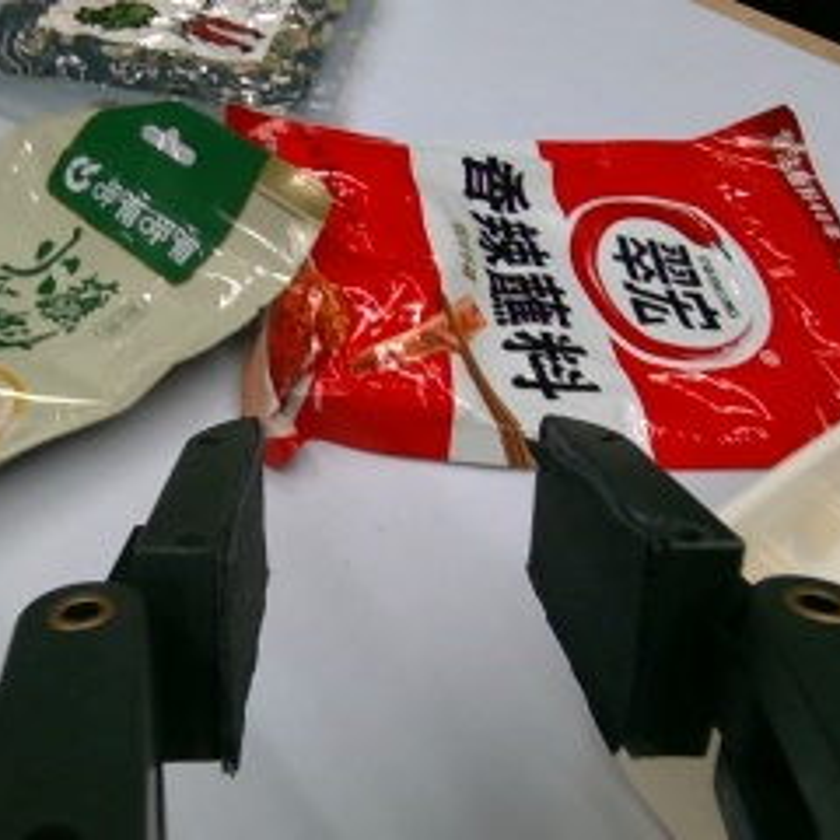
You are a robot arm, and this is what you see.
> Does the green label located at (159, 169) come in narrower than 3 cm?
No.
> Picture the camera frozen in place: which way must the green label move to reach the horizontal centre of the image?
Right.
